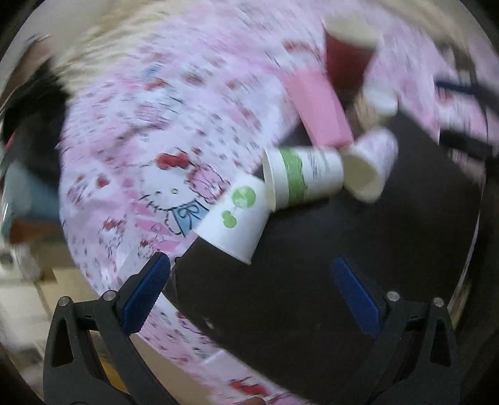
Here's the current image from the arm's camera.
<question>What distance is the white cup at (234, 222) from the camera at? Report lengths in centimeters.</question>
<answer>18.6cm</answer>
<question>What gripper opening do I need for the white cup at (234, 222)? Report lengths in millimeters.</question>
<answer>56mm</answer>
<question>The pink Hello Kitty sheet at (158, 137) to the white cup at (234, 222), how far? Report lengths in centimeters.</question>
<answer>22.0cm</answer>
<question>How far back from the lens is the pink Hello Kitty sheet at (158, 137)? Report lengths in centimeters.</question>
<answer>29.1cm</answer>
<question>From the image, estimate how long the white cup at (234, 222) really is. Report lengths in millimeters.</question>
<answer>81mm</answer>
